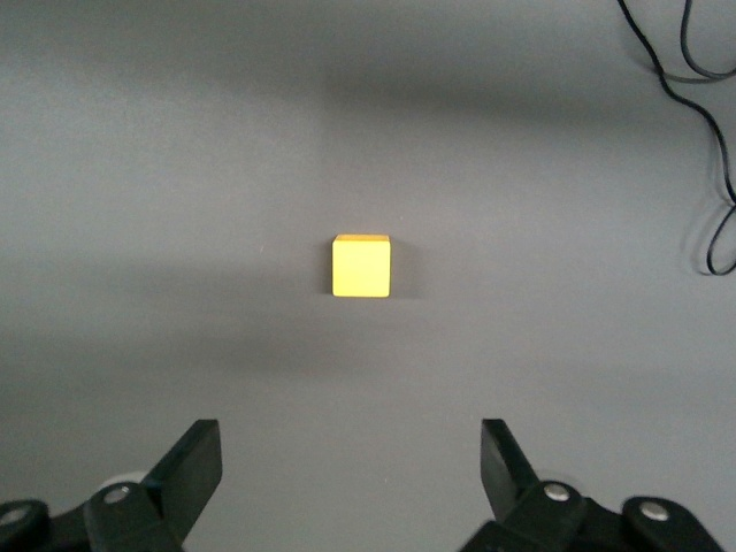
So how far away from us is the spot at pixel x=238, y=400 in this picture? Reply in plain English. The estimated depth of the spot at pixel x=238, y=400 from the camera is 472 millimetres.
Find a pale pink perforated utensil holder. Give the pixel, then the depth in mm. I'd need a view that shows the pale pink perforated utensil holder, and this one doesn't.
